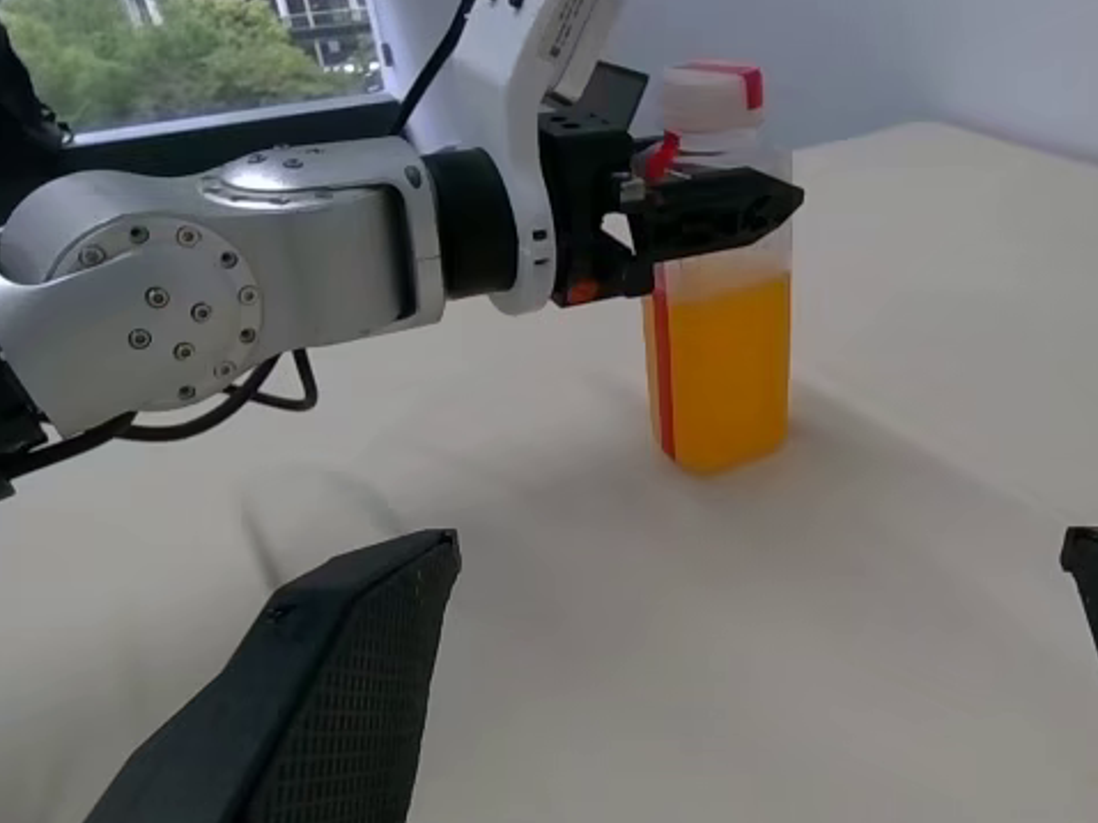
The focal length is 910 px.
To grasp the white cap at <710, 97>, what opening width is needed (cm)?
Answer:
~3.7 centimetres.
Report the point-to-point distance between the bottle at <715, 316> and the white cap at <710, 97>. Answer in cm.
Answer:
~8.3 centimetres.
